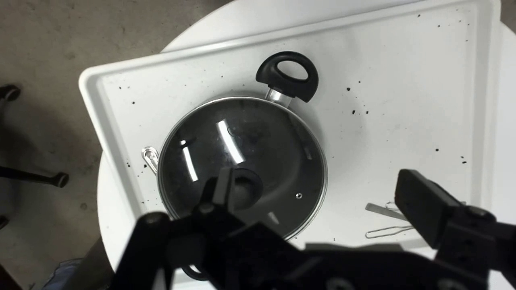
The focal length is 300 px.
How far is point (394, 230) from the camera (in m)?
0.583
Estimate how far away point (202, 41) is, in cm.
46.4
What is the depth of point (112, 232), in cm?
60.7
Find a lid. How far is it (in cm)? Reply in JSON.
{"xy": [240, 133], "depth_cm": 51.3}
